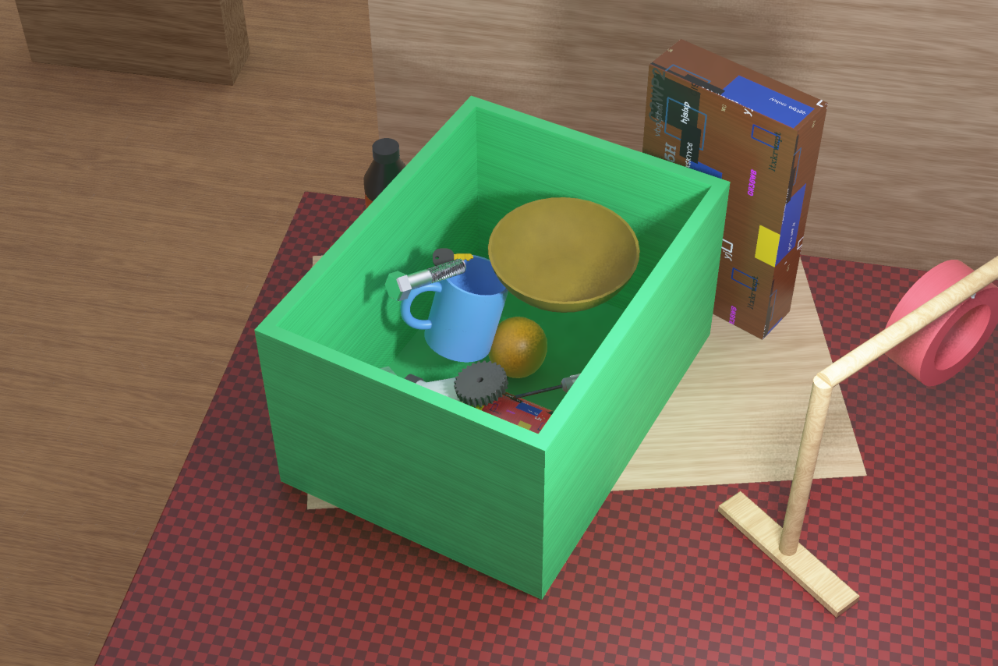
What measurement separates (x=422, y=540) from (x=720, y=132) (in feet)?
1.66

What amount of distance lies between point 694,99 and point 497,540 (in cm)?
48.8

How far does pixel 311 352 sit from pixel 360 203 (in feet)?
1.67

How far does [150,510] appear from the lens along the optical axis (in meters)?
2.44

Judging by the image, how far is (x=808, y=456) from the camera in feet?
4.47

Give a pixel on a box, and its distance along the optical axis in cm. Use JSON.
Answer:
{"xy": [758, 163], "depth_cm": 153.5}

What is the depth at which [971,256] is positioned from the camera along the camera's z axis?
2190 mm

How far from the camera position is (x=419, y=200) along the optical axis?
158.0 centimetres

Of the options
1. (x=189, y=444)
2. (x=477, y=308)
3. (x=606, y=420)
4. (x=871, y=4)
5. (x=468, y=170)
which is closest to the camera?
(x=606, y=420)

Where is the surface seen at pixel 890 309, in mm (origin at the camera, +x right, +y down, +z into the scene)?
(441, -27, 1719)

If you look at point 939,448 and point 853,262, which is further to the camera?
point 853,262

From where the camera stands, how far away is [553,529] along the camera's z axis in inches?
55.10

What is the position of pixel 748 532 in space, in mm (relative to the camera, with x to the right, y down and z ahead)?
(244, 195, 1491)

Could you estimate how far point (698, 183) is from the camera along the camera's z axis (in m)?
1.54

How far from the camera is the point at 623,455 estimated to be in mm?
1536

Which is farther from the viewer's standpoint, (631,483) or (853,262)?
(853,262)

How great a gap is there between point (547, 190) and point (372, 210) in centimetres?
23.2

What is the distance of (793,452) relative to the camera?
1.57 m

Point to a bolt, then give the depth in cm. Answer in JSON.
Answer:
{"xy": [408, 283], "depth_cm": 149.4}
